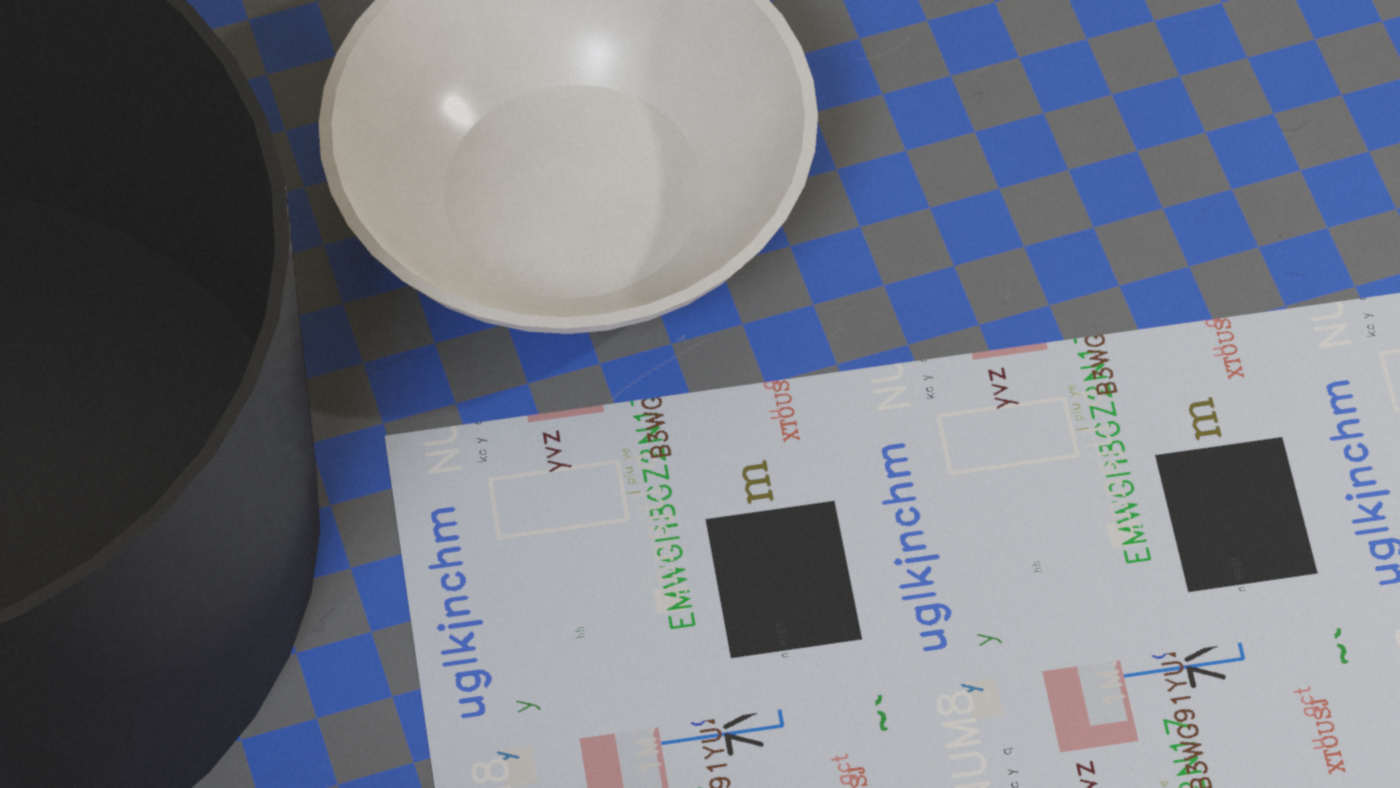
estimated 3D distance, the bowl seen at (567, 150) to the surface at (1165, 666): 7.7 in
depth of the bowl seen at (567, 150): 45.6 in
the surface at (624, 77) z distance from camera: 45.9 in
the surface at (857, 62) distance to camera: 46.3 in
